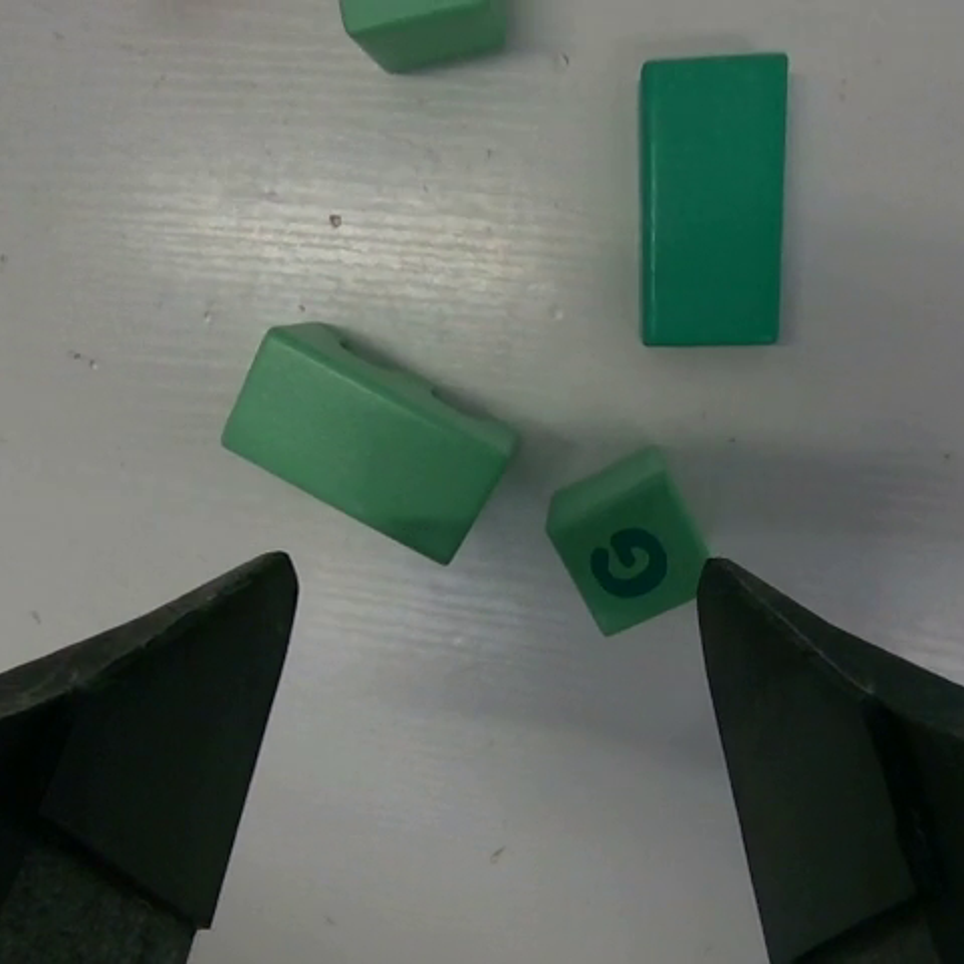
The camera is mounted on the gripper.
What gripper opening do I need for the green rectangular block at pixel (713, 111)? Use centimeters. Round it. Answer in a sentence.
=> The green rectangular block at pixel (713, 111) has a width of 3 cm.
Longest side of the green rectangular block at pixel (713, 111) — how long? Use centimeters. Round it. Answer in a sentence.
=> The real-world length of the green rectangular block at pixel (713, 111) comes to approximately 6 cm.
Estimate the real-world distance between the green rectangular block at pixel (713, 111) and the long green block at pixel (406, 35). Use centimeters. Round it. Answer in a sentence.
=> The real-world distance between the green rectangular block at pixel (713, 111) and the long green block at pixel (406, 35) is approximately 6 cm.
